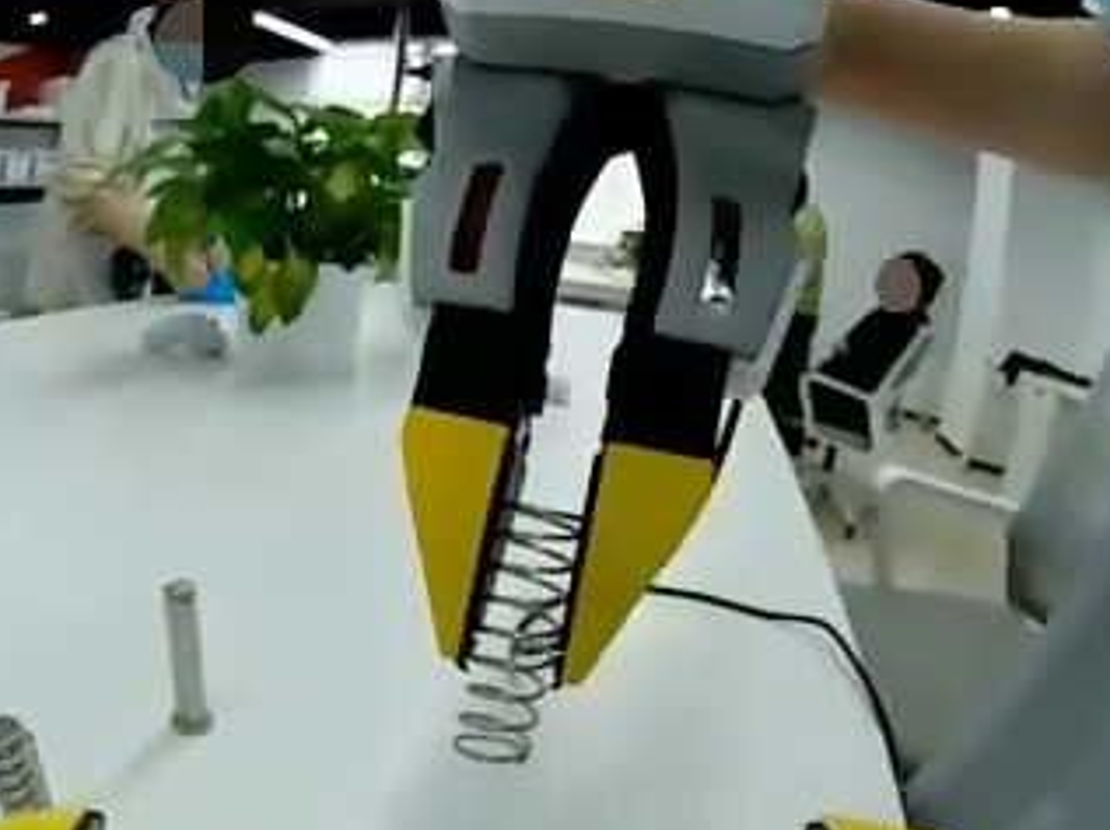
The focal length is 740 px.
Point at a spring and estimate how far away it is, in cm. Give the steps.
Position in the image: (537, 604)
Edges: (476, 627), (562, 644)
Size in pixels = sqrt((562 - 476)**2 + (644 - 627)**2) = 88 px
True size ~ 1.7 cm
Depth = focal length * true size / size in pixels = 740 * 1.7 / 88 = 14.3 cm
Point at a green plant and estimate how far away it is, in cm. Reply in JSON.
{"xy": [271, 183], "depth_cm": 67.2}
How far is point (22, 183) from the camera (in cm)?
438.6
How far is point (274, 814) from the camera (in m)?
0.21
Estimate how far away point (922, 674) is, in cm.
79.8
